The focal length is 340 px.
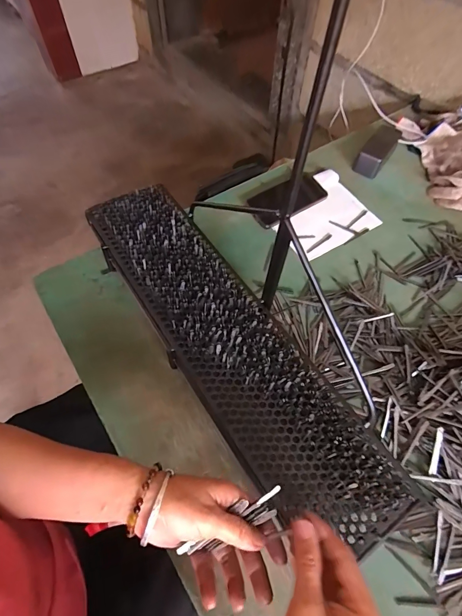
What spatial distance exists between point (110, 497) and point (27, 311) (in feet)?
3.772

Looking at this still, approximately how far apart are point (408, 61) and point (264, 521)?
116.3cm

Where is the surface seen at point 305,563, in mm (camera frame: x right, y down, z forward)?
(59, 202, 268)

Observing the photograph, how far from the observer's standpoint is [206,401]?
417mm

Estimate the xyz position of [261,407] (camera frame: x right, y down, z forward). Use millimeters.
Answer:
(38, 120, 413)

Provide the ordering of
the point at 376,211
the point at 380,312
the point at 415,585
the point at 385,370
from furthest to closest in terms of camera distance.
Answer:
the point at 376,211 > the point at 380,312 > the point at 385,370 > the point at 415,585

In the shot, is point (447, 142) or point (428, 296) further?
point (447, 142)

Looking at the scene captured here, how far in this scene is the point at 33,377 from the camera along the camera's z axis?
1169 millimetres

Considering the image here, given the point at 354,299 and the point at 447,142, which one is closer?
the point at 354,299

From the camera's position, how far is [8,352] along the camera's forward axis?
1186 millimetres

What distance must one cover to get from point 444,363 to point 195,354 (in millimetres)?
368

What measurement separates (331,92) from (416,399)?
1.219 m

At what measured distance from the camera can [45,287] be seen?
0.559m

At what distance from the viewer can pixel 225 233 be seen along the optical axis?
2.100 feet

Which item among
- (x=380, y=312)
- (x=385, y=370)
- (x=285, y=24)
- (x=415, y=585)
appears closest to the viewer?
(x=415, y=585)

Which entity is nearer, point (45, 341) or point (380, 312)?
point (380, 312)

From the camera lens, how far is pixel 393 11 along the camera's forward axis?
0.900m

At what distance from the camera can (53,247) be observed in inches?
53.62

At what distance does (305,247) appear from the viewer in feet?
2.118

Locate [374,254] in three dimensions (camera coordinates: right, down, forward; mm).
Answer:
(271, -101, 640)

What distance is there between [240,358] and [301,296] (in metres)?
0.202

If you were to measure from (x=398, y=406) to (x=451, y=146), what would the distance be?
62.6 centimetres

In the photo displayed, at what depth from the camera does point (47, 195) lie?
60.72 inches
